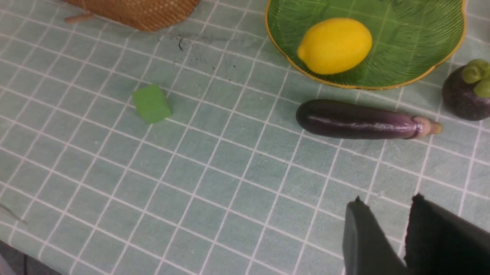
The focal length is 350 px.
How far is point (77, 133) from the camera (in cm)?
47.7
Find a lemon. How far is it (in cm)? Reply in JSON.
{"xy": [334, 48], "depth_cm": 39.1}
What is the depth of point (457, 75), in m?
0.393
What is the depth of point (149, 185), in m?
0.438
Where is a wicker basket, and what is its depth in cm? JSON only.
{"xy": [148, 15], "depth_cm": 49.1}
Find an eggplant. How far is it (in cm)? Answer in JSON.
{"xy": [332, 118], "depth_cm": 40.2}
